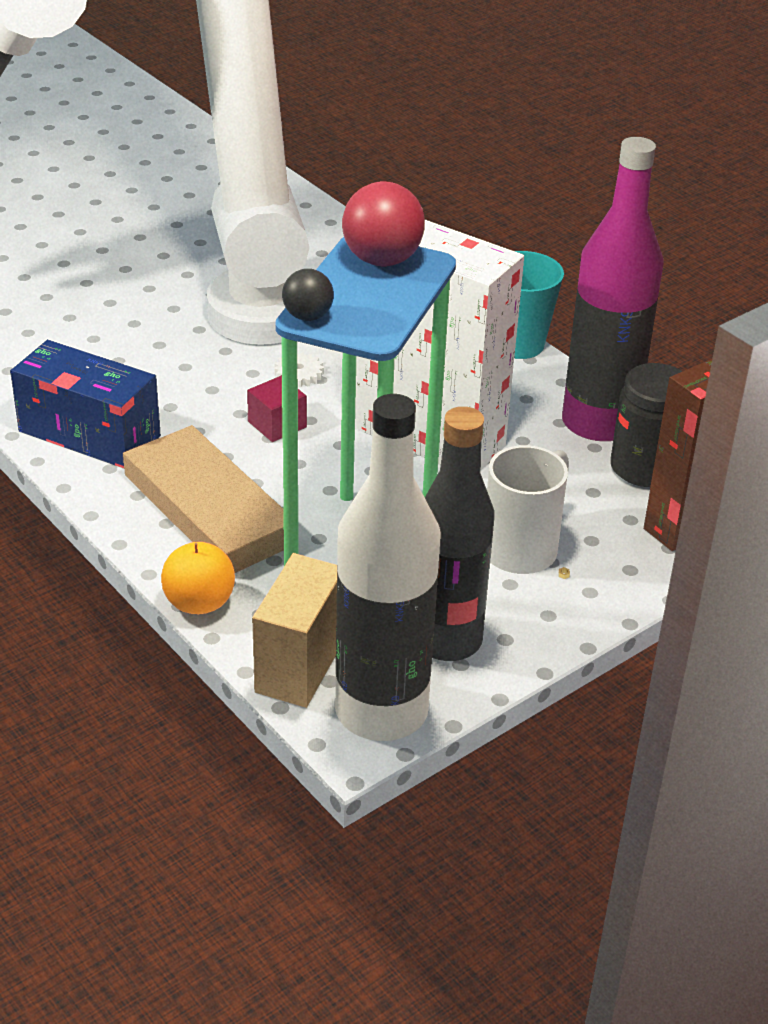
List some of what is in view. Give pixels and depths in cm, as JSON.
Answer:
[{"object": "ball", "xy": [307, 294], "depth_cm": 123.3}, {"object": "bottle", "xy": [386, 587], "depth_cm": 119.3}]

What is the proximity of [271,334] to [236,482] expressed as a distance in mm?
263

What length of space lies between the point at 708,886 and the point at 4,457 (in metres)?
0.846

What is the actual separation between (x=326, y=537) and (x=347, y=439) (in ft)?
0.299

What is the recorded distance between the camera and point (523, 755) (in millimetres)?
2429

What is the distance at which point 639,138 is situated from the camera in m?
1.454

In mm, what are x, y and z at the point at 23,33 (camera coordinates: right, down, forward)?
(-314, -417, 1426)

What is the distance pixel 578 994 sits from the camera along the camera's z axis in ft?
6.946

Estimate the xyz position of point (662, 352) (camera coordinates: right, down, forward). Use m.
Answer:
(0.555, -0.318, 3.258)

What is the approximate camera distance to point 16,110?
2115 millimetres

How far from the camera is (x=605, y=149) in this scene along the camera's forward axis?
3.914m

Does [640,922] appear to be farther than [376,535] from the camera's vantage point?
No

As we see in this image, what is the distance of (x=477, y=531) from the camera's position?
128.4 cm

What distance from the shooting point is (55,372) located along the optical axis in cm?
154.4

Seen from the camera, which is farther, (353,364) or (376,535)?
(353,364)

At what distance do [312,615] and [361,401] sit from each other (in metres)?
0.359

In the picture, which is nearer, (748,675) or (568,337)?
(748,675)

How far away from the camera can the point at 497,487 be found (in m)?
1.410
